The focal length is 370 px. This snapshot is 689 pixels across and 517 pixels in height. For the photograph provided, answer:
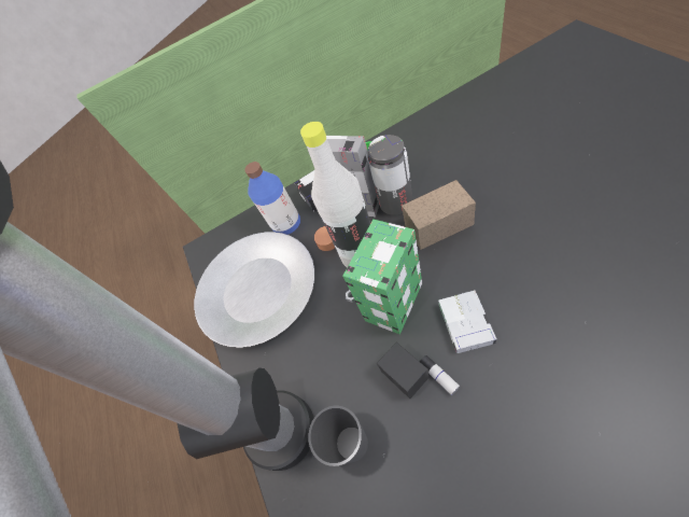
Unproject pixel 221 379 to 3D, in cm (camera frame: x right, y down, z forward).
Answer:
(-12.8, 12.6, 38.3)

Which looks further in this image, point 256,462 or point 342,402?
point 342,402

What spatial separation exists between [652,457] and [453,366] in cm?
25.4

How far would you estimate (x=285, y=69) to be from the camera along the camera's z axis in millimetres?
950

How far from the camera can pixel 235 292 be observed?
0.741 metres

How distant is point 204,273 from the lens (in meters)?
0.765

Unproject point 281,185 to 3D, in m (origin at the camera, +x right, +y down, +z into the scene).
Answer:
(-0.122, -0.141, 0.717)

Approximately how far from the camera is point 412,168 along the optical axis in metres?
0.807

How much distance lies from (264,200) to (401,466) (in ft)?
1.639

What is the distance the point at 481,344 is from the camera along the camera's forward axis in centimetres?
56.2

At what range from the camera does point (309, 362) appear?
0.629 metres

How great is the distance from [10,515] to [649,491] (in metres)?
0.604

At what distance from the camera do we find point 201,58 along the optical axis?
0.844m

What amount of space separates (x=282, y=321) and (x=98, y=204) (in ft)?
6.442

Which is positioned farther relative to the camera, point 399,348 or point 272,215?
point 272,215

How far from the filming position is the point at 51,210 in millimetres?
2172

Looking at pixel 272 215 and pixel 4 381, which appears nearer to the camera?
pixel 4 381
